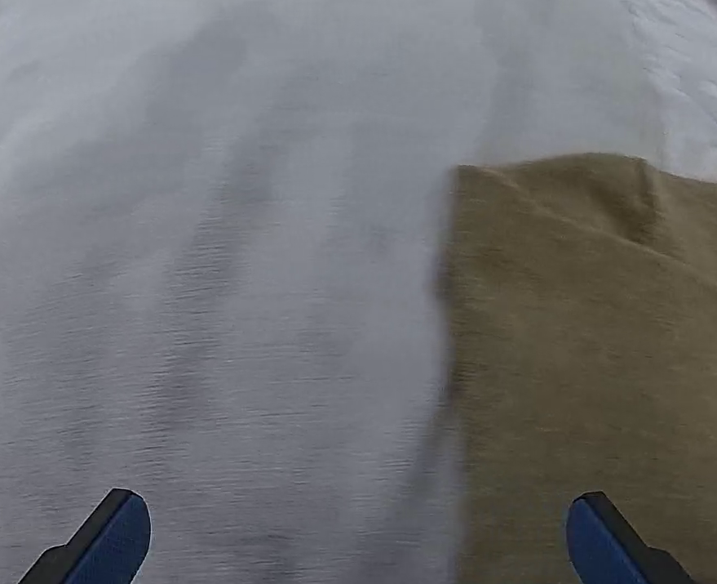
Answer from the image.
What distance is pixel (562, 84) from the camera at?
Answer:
24.8 centimeters
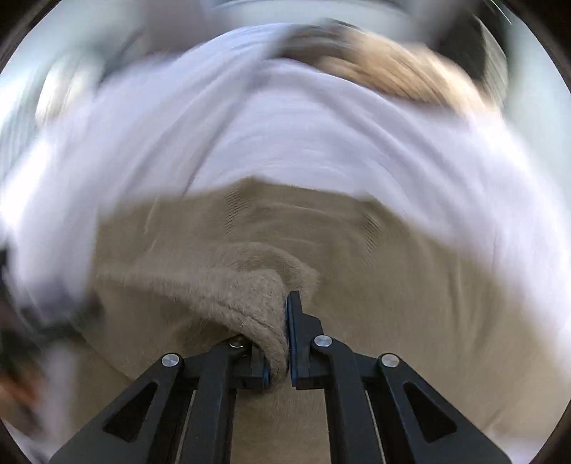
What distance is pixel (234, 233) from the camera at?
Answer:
19.3 centimeters
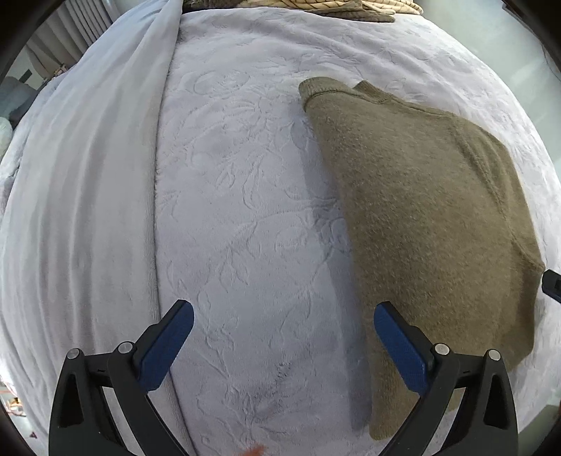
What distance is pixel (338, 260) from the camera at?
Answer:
16.0 centimeters
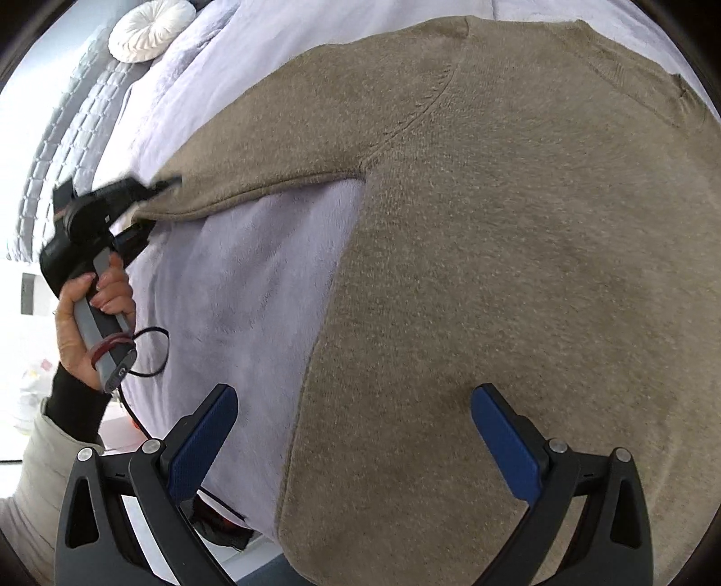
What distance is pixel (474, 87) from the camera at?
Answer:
12.1 centimeters
